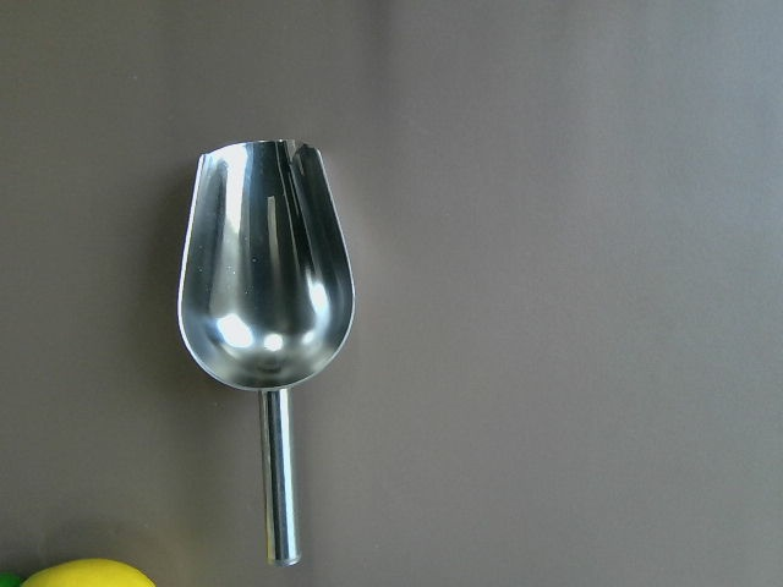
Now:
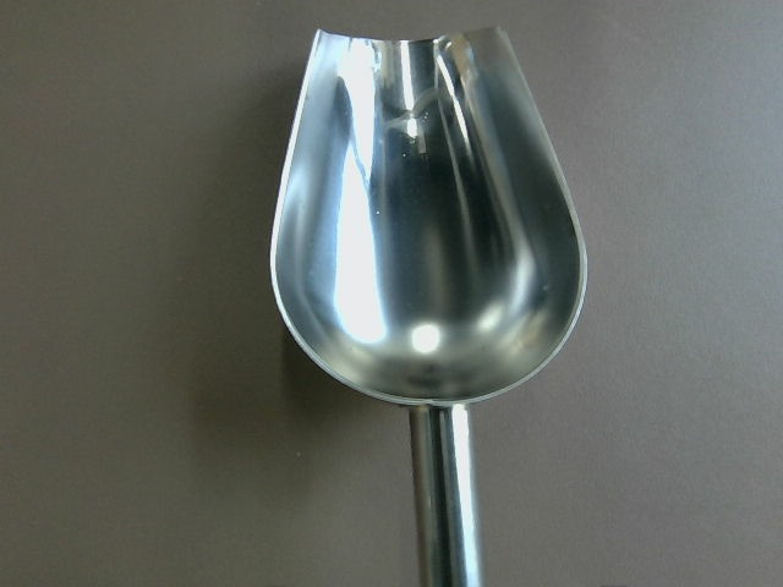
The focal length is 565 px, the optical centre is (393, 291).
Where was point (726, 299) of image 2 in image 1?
[476, 308]
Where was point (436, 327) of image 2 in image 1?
[279, 337]
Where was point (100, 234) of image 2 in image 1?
[84, 276]
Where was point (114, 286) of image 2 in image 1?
[96, 308]
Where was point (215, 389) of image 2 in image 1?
[163, 368]
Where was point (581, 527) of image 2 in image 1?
[380, 444]
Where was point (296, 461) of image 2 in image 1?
[213, 409]
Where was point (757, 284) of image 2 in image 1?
[497, 299]
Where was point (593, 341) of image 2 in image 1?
[391, 336]
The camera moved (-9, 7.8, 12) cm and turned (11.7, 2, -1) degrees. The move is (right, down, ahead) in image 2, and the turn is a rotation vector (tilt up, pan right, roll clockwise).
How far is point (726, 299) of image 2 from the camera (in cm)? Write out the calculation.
Same point in image 1: (476, 308)
Lens distortion: small
With the camera's turn undone = (476, 308) rotated by (-11.7, -2, 1) degrees = (457, 427)
Parallax in x = 457 − 726 = -269 px
Pixels from centre = 457 − 393 = 64 px
Depth = (focal length × move right − pixels from centre × move ahead) / parallax = (565 × (-9) − 64 × 12) / (-269) = (-5085 − 768) / (-269) = -5853 / (-269) = 21.8 cm
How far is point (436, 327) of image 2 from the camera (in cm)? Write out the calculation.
Same point in image 1: (279, 337)
Lens distortion: small
With the camera's turn undone = (279, 337) rotated by (-11.7, -2, 1) degrees = (252, 455)
Parallax in x = 252 − 436 = -184 px
Pixels from centre = 252 − 393 = -141 px
Depth = (focal length × move right − pixels from centre × move ahead) / parallax = (565 × (-9) − (-141) × 12) / (-184) = (-5085 − (-1692)) / (-184) = -3393 / (-184) = 18.4 cm
